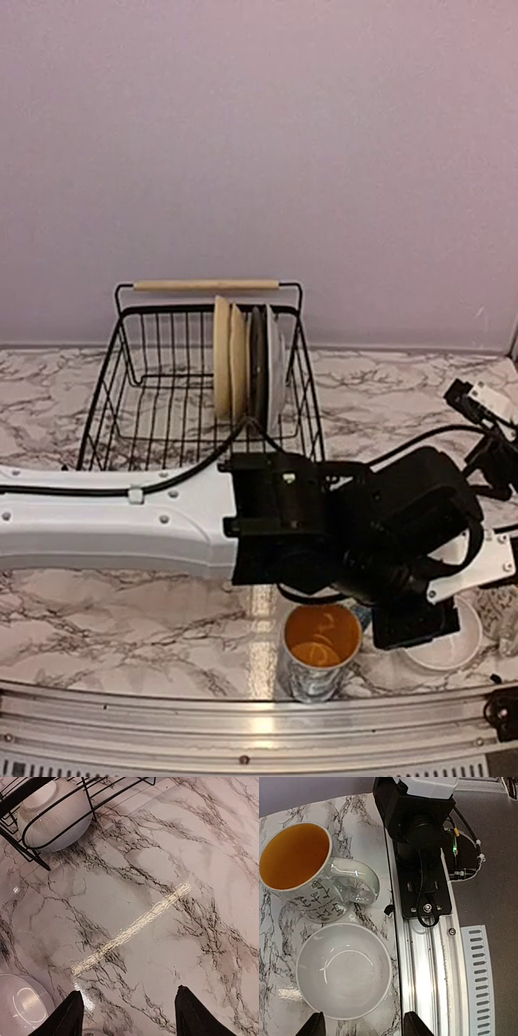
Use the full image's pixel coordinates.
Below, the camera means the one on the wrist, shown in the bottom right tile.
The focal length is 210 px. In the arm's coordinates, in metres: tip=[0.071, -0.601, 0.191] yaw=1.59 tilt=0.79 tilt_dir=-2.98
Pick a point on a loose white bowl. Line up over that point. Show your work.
Loose white bowl: pixel (344, 969)
Going straight down, the gripper lands at: (381, 1005)
Error right in the picture ~ -0.052 m
Error up in the picture ~ 0.044 m
Picture right, in the arm's axes = (cos(yaw), sin(yaw)) = (cos(1.59), sin(1.59)) = (-0.019, 1.000)
Picture up, in the arm's axes = (-sin(yaw), cos(yaw)) = (-1.000, -0.019)
Move = error right * picture right + error up * picture up = -0.052 * (-0.019, 1.000) + 0.044 * (-1.000, -0.019) = (-0.043, -0.053) m
Target = tip + move = (0.071, -0.601) + (-0.043, -0.053) = (0.028, -0.654) m
Distance to move = sqrt((-0.043)**2 + (-0.053)**2) = 0.068 m
Lined up already (within 0.02 m)? 0.068 >= 0.02, so no
